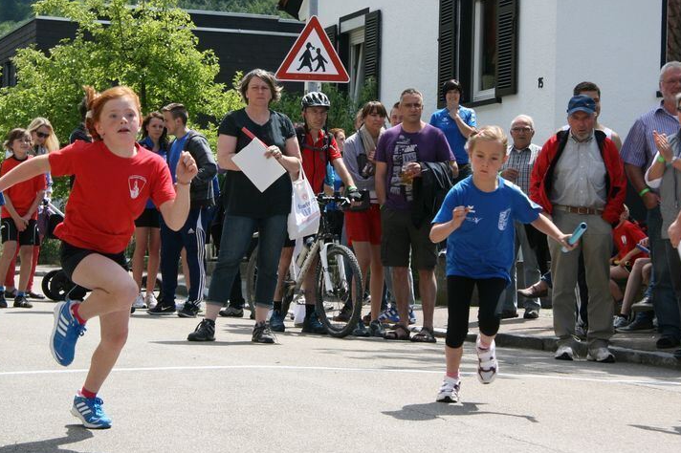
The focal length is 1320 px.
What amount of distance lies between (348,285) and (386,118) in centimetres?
245

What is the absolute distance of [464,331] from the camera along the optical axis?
26.0 ft

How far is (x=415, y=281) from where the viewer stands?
1727 cm

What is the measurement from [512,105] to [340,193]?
677 cm

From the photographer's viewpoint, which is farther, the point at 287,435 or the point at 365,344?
the point at 365,344

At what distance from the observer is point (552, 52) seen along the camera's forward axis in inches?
693

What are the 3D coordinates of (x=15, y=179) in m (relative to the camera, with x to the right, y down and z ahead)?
(-1.60, -0.23, 6.47)

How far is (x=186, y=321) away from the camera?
42.6 feet

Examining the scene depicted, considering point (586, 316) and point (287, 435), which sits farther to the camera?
point (586, 316)

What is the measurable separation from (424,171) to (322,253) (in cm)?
127

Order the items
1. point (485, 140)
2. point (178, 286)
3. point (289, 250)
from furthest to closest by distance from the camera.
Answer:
point (178, 286) > point (289, 250) > point (485, 140)

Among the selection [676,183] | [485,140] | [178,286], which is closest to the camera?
[485,140]

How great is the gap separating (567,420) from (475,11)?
1406 centimetres

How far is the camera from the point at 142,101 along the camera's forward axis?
3298cm

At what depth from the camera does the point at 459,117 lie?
1425 cm

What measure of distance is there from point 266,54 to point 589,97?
3921cm

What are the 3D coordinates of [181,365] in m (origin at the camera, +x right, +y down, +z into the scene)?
(-1.08, 0.95, 8.96)

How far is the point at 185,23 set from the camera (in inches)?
1352

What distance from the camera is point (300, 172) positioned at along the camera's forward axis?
11.1m

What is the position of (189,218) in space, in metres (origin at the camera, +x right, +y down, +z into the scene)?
(-1.56, -0.08, 13.62)

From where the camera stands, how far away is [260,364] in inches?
362

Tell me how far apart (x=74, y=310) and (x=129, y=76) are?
26.8 metres

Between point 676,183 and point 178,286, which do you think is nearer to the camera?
point 676,183
